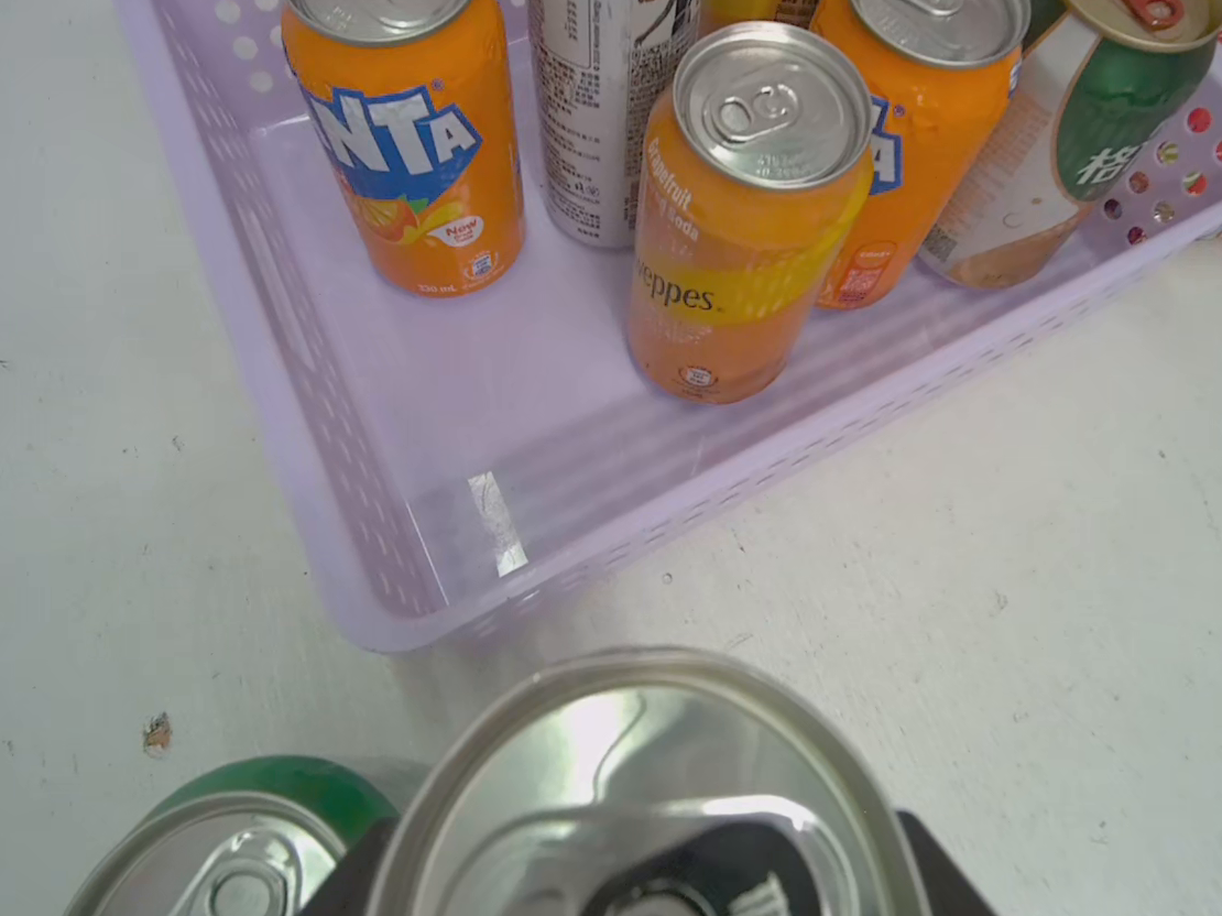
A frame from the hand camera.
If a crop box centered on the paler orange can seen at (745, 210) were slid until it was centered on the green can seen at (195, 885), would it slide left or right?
left
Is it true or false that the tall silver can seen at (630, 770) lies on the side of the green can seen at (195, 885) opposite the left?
true
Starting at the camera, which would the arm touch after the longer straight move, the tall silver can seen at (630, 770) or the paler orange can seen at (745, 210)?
the paler orange can
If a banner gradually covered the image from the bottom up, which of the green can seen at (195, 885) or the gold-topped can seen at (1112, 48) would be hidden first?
the green can
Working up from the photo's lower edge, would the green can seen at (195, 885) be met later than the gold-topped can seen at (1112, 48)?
no
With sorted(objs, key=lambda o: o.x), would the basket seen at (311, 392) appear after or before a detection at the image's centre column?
before
